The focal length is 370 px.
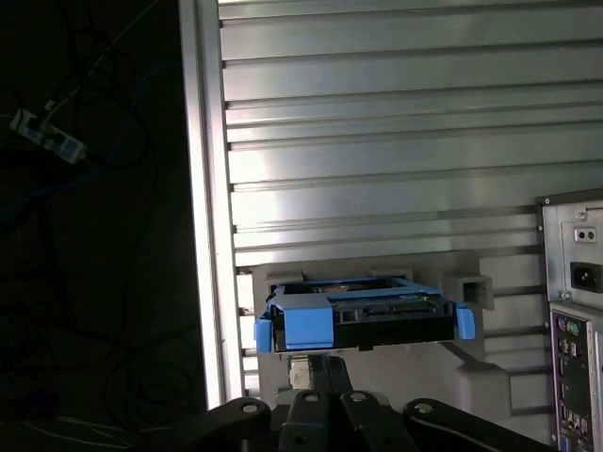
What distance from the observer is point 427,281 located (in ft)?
1.17

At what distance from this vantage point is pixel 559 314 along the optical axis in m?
0.34

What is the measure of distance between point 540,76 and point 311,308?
340mm

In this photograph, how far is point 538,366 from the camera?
363 millimetres

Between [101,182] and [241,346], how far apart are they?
3.361ft

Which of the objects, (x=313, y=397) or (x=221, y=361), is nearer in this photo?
(x=313, y=397)

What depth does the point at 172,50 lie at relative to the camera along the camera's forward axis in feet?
3.85

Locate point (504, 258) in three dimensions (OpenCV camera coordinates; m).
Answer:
(0.199, 0.027, 0.362)

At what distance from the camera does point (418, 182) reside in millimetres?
360

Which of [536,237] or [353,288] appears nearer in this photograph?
[353,288]

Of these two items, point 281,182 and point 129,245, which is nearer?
point 281,182

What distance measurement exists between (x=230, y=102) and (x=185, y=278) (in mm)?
912

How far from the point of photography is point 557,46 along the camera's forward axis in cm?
36.3

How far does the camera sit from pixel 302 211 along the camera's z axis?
14.11 inches

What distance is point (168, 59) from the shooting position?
117.4cm

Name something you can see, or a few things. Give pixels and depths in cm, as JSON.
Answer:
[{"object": "grey holder", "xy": [471, 376], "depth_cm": 21.7}]

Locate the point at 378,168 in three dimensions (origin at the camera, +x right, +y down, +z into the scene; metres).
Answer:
(0.074, -0.061, 0.360)

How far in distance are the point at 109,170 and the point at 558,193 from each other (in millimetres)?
1191
